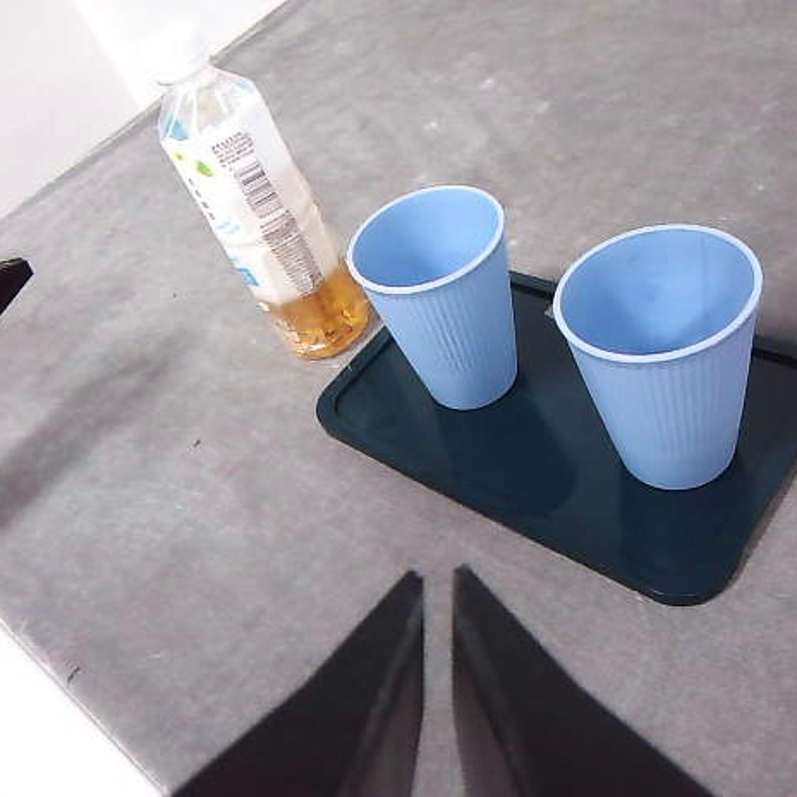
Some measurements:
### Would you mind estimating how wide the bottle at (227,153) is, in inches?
The width across the bottle at (227,153) works out to 2.4 inches.

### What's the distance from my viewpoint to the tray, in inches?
The tray sits 16.5 inches from the camera.

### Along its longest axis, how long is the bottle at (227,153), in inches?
The maximum extent of the bottle at (227,153) is roughly 8.2 inches.

